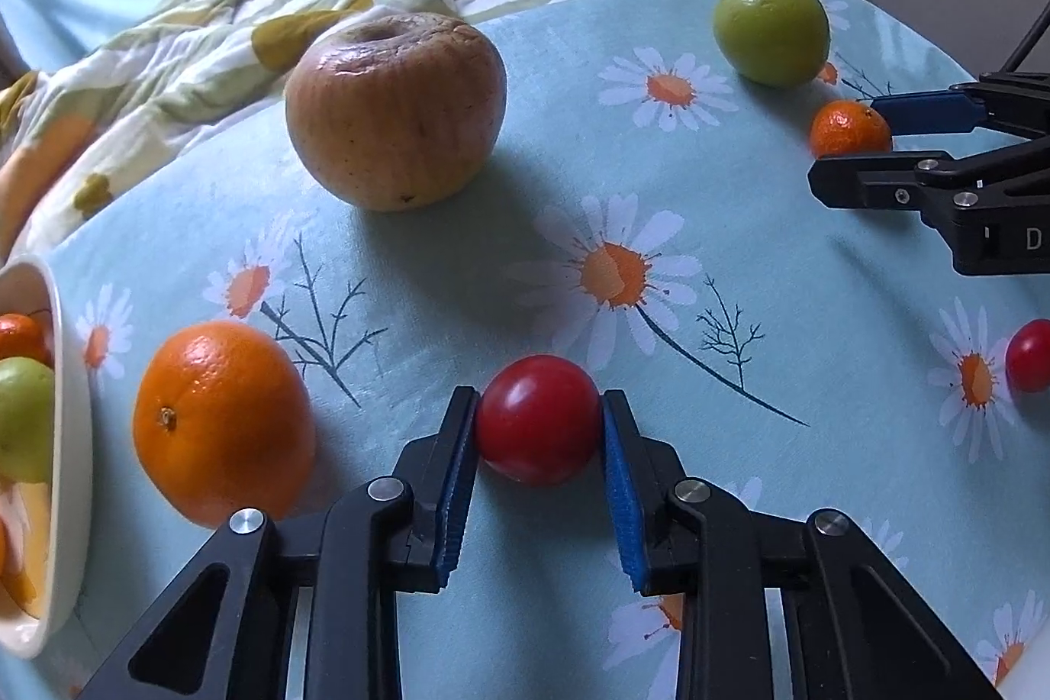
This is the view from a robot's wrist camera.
In real life, the one that is shorter in length out of the red tomato at [541, 409] and the green apple at [770, 27] is the red tomato.
Carrying the large orange at [223, 423] to the green apple at [770, 27] means a horizontal move to the right in the frame.
The photo shows the wrinkled brown apple at [397, 102], relative to the green apple at [770, 27], on the left.
Measured against the large orange at [223, 423], the red tomato at [541, 409] falls to the right in the image.
the large orange at [223, 423] is the destination; in depth from the camera, the green apple at [770, 27] goes closer
Vertical direction in the photo, the wrinkled brown apple at [397, 102] to the red tomato at [541, 409]: down.
the green apple at [770, 27] is the destination; in depth from the camera, the red tomato at [541, 409] goes farther
The vertical direction in the picture that takes the large orange at [223, 423] to the wrinkled brown apple at [397, 102] is up.
